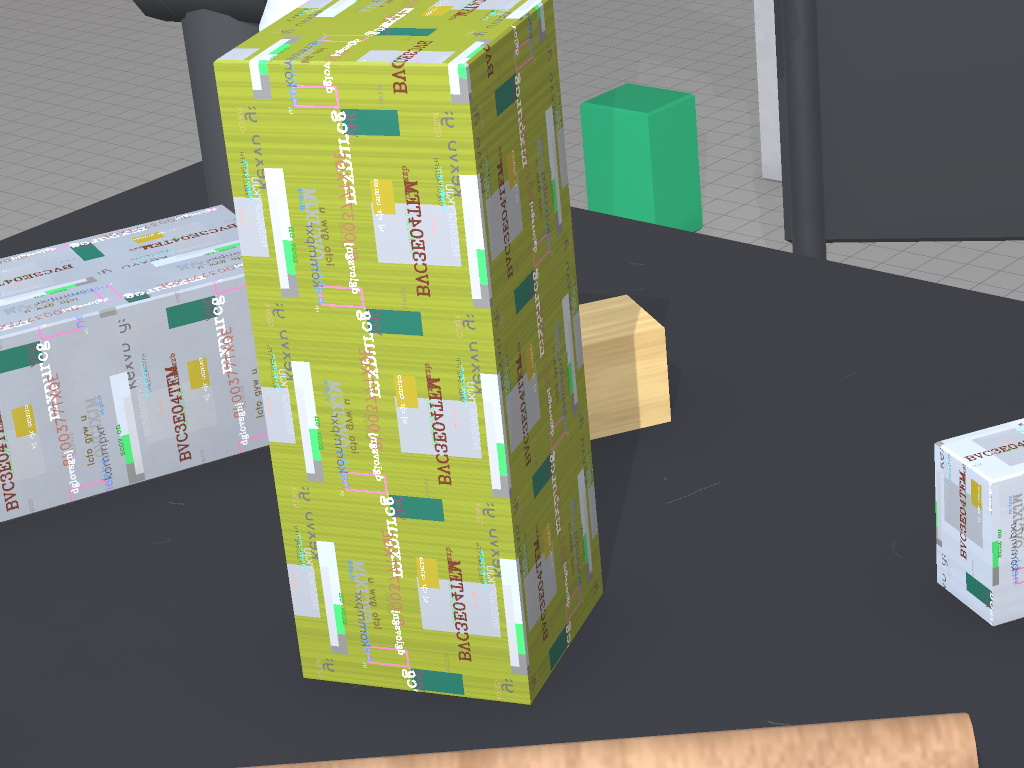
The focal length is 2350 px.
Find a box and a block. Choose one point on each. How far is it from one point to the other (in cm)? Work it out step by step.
Box: pixel (418, 338), depth ~ 64.8 cm
Block: pixel (623, 367), depth ~ 84.3 cm
Gap in the image plane ~ 6.6 cm
Depth gap = 84.3 - 64.8 = 19.5 cm
Total distance = sqrt(gap in the image plane**2 + depth gap**2) = sqrt(6.6**2 + 19.5**2) = 20.6 cm
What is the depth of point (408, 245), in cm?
63.6
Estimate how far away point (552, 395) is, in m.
0.687
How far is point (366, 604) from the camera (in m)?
0.692
